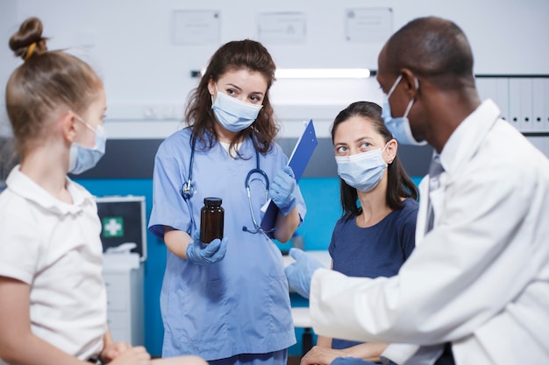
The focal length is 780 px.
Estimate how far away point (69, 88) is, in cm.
157.1
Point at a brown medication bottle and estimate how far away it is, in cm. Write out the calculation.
Location: (211, 220)
Opposite edges: (209, 242), (213, 198)
Size in pixels = sqrt((213 - 209)^2 + (242 - 198)^2) = 44 px
Physical size: about 10.8 cm
Depth = focal length * physical size / size in pixels = 780 * 10.8 / 44 = 191.5 cm
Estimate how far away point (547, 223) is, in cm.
146.0
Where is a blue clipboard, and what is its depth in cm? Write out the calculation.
Location: (296, 166)
Opposite edges: (264, 229), (314, 126)
Size in pixels = sqrt((314 - 264)^2 + (229 - 126)^2) = 114 px
Physical size: about 30.0 cm
Depth = focal length * physical size / size in pixels = 780 * 30.0 / 114 = 205.3 cm
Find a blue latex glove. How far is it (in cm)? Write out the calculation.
Location: (301, 271)
Opposite edges: (301, 295), (303, 250)
Size in pixels = sqrt((303 - 301)^2 + (295 - 250)^2) = 45 px
Physical size: about 10.0 cm
Depth = focal length * physical size / size in pixels = 780 * 10.0 / 45 = 173.3 cm
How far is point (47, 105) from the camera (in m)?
1.551
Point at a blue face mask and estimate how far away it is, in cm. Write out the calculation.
Location: (399, 122)
Opposite edges: (396, 78), (405, 143)
Size in pixels = sqrt((405 - 396)^2 + (143 - 78)^2) = 66 px
Physical size: about 13.9 cm
Depth = focal length * physical size / size in pixels = 780 * 13.9 / 66 = 164.3 cm
